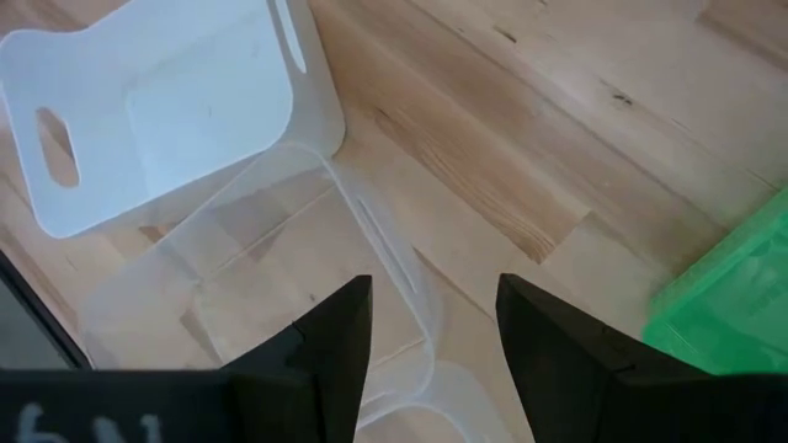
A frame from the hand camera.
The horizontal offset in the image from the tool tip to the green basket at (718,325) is 16.1 centimetres right.
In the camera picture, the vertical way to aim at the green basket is down.
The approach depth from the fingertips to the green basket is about 8.7 centimetres.
